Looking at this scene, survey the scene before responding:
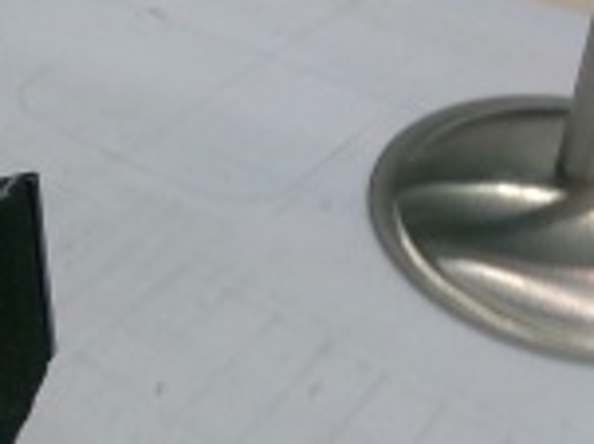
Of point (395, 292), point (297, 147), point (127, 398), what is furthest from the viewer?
point (297, 147)

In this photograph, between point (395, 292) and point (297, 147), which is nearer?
point (395, 292)

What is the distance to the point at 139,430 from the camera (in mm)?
237

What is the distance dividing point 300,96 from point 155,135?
0.219 feet

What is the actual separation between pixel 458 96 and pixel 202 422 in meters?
0.197

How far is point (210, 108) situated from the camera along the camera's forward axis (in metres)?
0.362

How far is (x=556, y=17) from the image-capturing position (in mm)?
431

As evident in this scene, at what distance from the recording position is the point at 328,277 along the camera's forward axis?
0.932ft

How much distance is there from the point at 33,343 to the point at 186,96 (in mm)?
283

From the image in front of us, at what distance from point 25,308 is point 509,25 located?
37.1 centimetres

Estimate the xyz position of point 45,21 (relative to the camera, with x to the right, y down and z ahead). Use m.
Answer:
(-0.127, -0.101, 0.424)

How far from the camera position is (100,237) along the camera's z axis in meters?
0.298

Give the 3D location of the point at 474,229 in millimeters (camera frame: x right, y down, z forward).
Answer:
(60, 2, 294)

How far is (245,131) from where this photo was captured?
1.143 feet

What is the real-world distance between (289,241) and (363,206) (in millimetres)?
33

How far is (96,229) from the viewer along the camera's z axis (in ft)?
0.989

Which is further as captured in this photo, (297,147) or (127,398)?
(297,147)

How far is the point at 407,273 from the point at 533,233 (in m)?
0.045

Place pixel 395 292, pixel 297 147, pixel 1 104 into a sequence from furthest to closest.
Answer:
pixel 1 104 → pixel 297 147 → pixel 395 292

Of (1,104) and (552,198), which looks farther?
(1,104)

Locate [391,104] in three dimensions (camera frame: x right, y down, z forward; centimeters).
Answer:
(4.0, -5.1, 36.7)

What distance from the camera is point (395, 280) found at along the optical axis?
283mm

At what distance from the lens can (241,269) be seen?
0.287 metres
